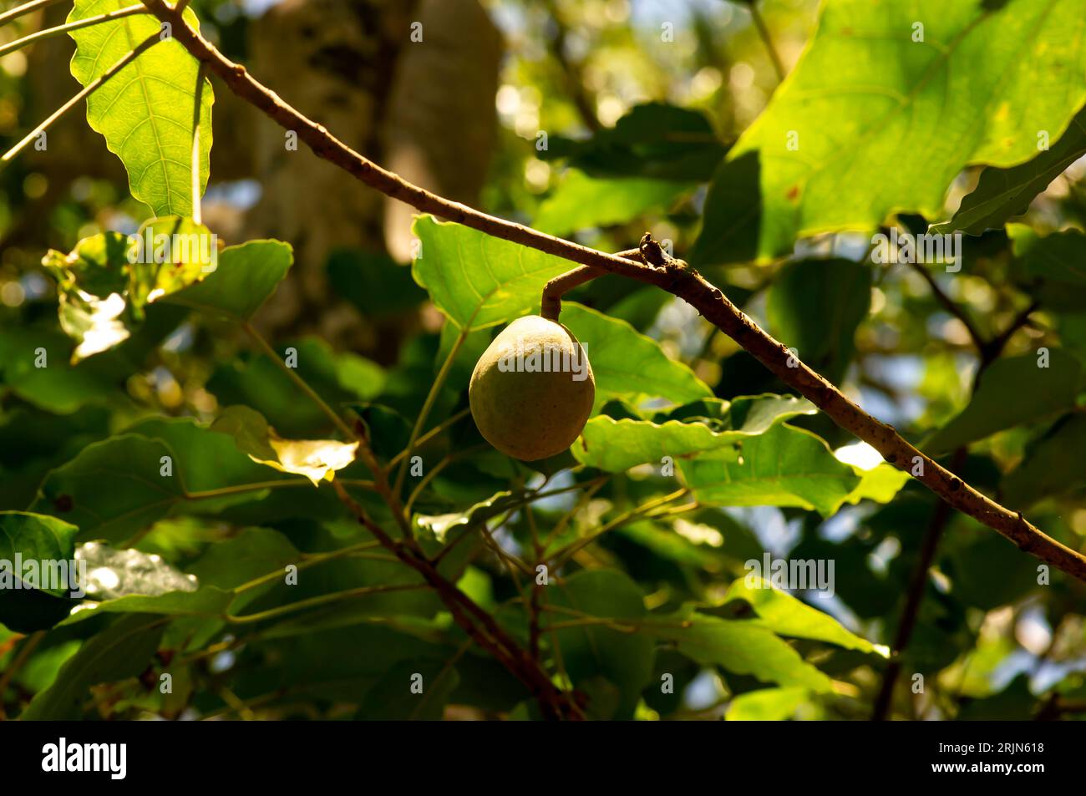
the sunlit green leaf at (771, 474) distance from the fruit stem at (572, 282) = 6.7 in.
line length the green leaf at (679, 434) to the round pale fruit at (532, 389) = 5.0 in.
breadth of the round pale fruit = 2.0 in.
the round pale fruit depth estimate = 21.6 in.
